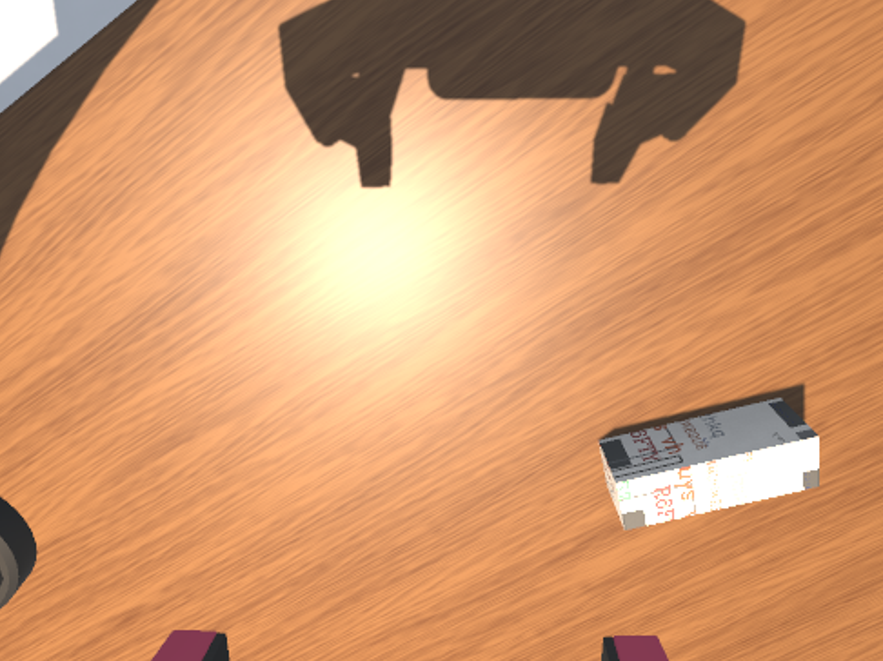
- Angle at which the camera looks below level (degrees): 66
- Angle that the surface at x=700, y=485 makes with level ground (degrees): 0
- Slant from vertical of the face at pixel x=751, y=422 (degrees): 0
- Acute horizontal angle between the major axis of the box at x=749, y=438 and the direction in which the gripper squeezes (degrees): 15
